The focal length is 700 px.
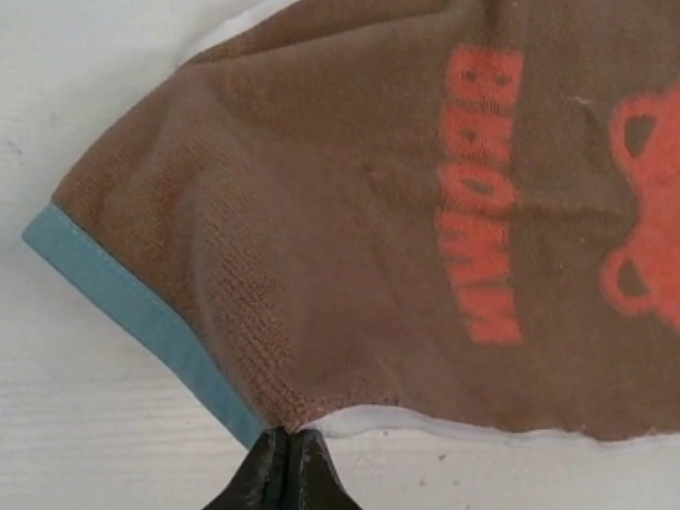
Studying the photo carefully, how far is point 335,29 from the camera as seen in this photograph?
287 mm

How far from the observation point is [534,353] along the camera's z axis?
1.008ft

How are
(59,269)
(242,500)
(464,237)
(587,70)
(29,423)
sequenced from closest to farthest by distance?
1. (242,500)
2. (59,269)
3. (29,423)
4. (464,237)
5. (587,70)

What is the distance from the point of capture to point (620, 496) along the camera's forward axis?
359 mm

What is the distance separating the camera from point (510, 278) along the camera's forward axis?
304 millimetres

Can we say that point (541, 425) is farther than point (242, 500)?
Yes

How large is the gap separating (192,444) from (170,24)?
0.167m

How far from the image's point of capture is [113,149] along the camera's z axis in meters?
0.246

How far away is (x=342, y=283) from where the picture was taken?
10.21 inches

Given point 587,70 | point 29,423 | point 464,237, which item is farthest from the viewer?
point 587,70

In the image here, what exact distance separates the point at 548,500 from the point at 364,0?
252mm

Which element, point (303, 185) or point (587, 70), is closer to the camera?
point (303, 185)

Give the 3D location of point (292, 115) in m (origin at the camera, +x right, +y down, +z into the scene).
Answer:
(-0.018, -0.053, 0.272)

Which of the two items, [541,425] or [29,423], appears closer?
[29,423]

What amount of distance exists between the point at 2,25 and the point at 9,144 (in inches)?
1.62

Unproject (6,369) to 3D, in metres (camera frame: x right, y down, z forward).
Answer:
(-0.127, 0.044, 0.260)

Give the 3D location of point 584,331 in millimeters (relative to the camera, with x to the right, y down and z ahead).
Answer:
(112, 36, 318)

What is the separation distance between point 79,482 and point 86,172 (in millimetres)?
123

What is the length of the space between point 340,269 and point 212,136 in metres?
0.066

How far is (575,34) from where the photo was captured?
1.042 feet

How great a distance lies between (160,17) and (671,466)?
13.23 inches

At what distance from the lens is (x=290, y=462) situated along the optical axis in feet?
0.389

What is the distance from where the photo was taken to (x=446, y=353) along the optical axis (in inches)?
11.34
